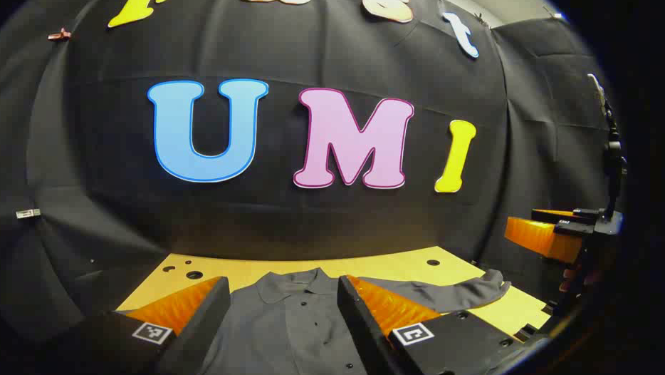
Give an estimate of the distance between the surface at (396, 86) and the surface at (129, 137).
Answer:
81.3 cm
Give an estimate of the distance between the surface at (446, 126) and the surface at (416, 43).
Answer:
33.9 cm
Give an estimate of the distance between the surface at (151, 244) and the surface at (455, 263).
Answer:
114.9 cm
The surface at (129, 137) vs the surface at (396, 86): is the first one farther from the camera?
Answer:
no
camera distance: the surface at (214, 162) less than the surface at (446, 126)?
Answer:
yes
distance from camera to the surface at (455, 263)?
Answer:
76.2 cm
